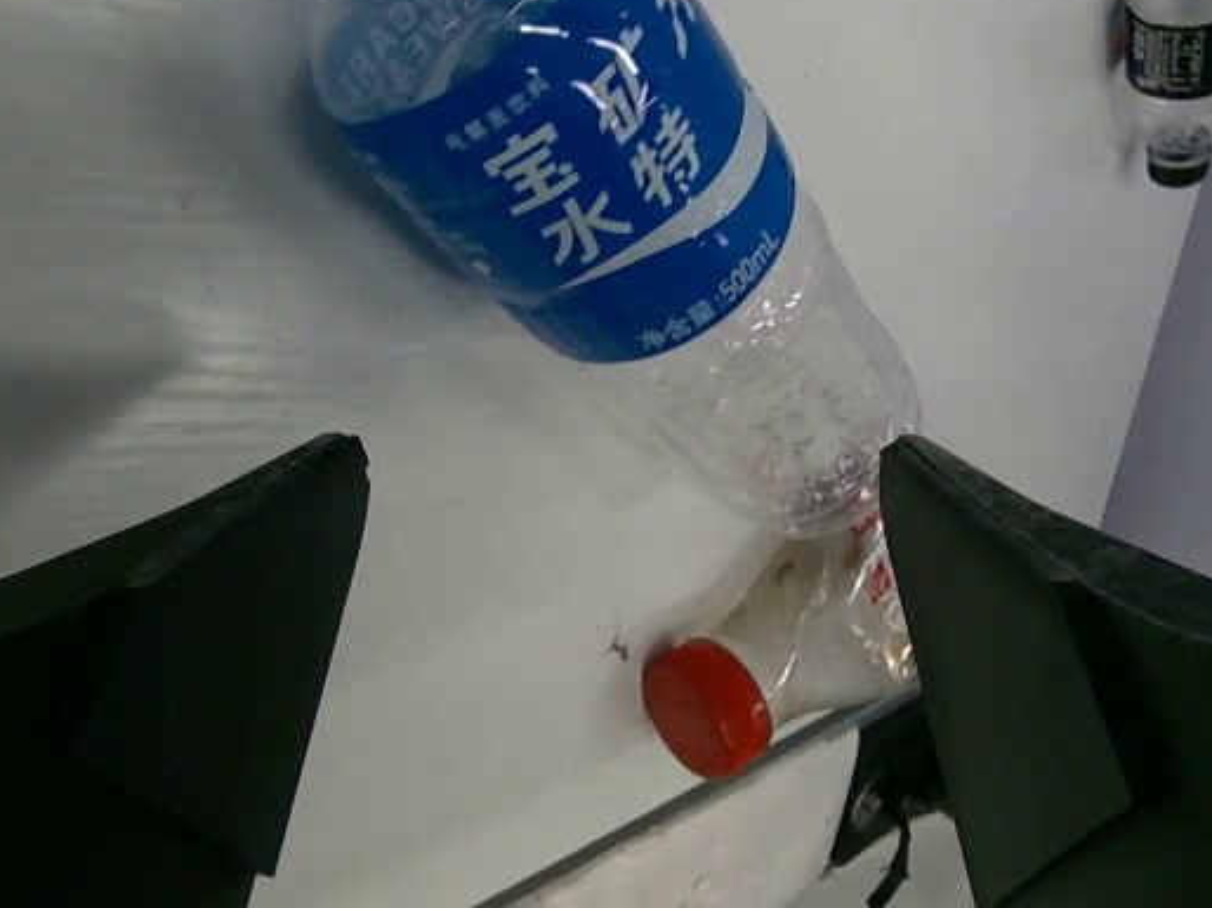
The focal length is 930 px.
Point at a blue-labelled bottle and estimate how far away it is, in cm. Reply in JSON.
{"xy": [524, 69], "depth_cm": 12.7}
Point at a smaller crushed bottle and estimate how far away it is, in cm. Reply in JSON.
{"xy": [812, 637], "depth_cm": 30.6}
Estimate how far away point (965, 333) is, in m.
0.401
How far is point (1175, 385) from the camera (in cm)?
69.6
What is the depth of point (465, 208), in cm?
14.3
